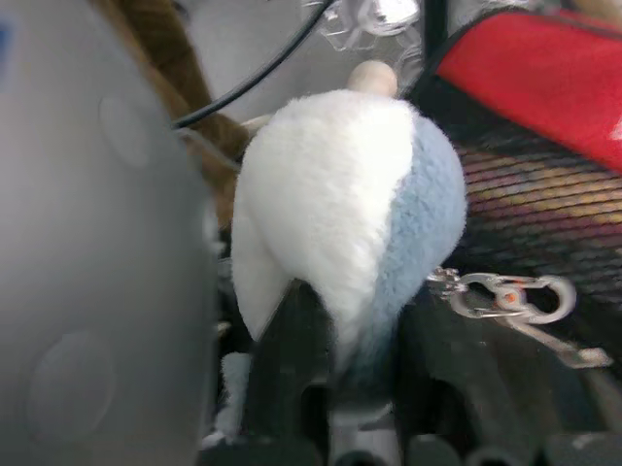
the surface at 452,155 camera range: 0.08 m
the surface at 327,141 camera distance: 0.07 m
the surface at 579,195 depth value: 0.14 m
